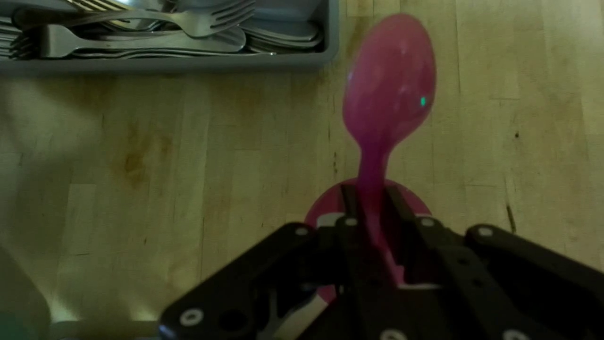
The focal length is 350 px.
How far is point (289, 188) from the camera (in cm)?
28.1
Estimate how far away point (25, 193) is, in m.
0.298
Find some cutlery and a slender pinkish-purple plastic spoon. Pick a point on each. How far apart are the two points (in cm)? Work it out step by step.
Cutlery: pixel (62, 43), depth ≈ 27.4 cm
Slender pinkish-purple plastic spoon: pixel (389, 98), depth ≈ 14.8 cm
Difference in the image plane ≈ 23.8 cm
Depth difference = 27.4 − 14.8 = 12.6 cm
Distance = √(difference in the image plane² + depth difference²) = √(23.8² + 12.6²) = 26.9 cm
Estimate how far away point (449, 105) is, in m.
0.283
